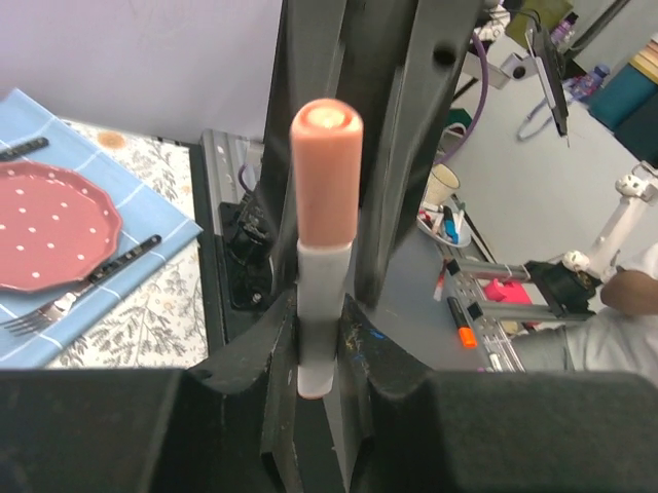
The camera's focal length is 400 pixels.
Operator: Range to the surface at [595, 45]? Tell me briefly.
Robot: About 2333mm from the camera.
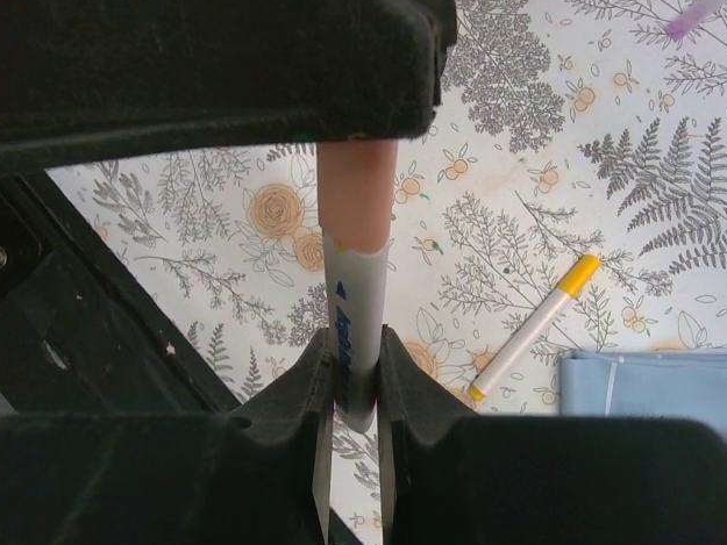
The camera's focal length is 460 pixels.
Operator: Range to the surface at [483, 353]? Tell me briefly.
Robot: About 313mm from the camera.
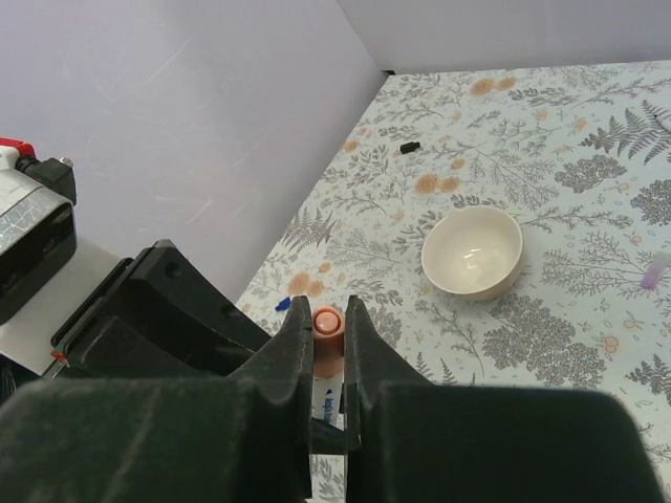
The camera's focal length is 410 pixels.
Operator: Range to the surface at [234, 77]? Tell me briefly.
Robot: About 689mm from the camera.
